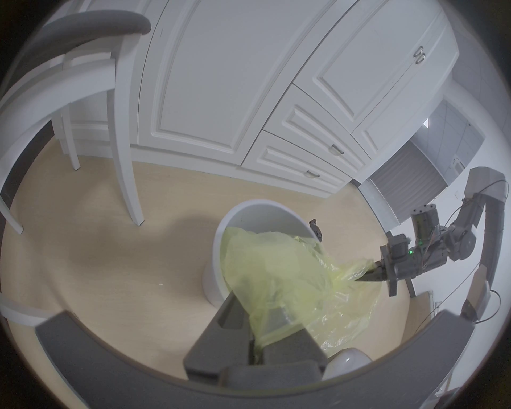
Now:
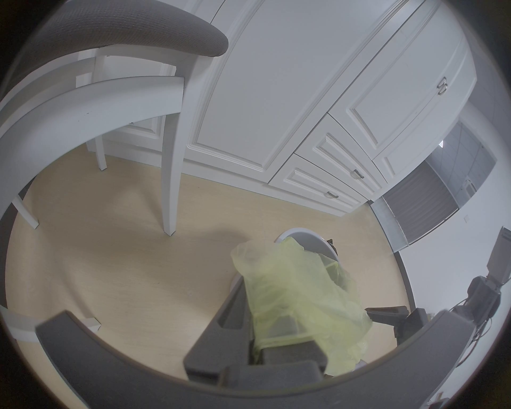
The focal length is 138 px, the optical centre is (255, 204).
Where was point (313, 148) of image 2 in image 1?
[283, 123]
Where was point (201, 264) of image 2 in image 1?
[171, 252]
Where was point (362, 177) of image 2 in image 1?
[342, 153]
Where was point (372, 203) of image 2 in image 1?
[359, 185]
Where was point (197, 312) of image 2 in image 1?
[169, 302]
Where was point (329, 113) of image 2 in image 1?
[294, 83]
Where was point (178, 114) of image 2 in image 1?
[113, 92]
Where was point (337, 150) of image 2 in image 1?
[310, 124]
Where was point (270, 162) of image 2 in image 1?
[239, 141]
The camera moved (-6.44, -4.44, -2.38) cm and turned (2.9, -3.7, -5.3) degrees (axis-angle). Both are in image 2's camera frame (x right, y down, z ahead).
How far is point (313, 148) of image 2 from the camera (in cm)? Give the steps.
Match in image 1: (283, 123)
Lens distortion: too large to triangulate
Depth ≈ 47.1 cm
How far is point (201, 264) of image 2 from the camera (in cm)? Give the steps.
Match in image 1: (171, 252)
Lens distortion: too large to triangulate
Depth ≈ 36.0 cm
